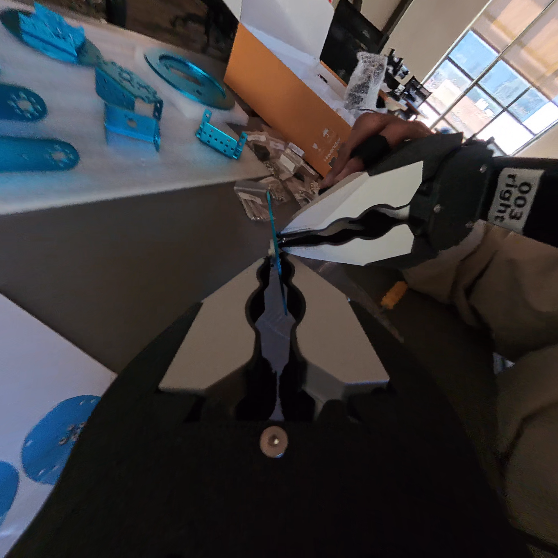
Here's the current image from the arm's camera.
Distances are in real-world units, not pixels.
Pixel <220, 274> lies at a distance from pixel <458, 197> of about 19.1 centimeters.
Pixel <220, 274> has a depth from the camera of 20.9 centimeters.
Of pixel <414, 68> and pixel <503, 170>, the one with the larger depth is pixel <414, 68>.
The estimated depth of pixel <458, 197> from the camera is 16.6 centimeters.
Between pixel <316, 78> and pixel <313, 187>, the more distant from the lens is pixel <316, 78>.
